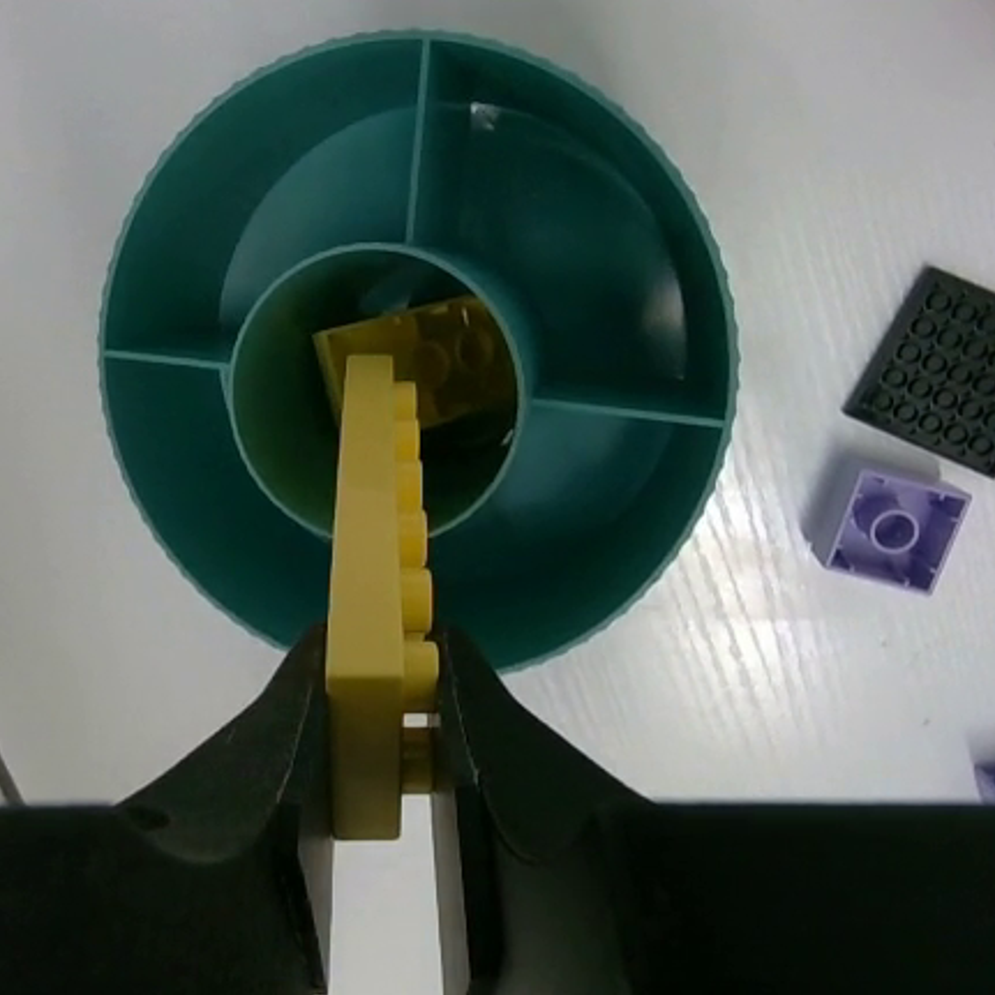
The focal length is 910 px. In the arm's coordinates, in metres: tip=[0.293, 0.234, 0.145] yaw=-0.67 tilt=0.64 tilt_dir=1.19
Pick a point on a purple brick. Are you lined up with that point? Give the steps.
Purple brick: at (887, 525)
Where the gripper would land if lowered vertically: (488, 460)
Offset right in the image: about 0.120 m
Offset up in the image: about -0.011 m
Image right, in the arm's axes = (cos(yaw), sin(yaw)) = (cos(-0.67), sin(-0.67)) = (0.784, -0.621)
Image up, in the arm's axes = (-sin(yaw), cos(yaw)) = (0.621, 0.784)
Move = offset right * image right + offset up * image up = 0.120 * (0.784, -0.621) + (-0.011) * (0.621, 0.784) = (0.087, -0.083) m
New position = tip + move = (0.293, 0.234) + (0.087, -0.083) = (0.380, 0.151) m
Distance to move = sqrt(0.087^2 + (-0.083)^2) = 0.120 m
Lined up (within 0.02 m)? 0.120 >= 0.02, so no
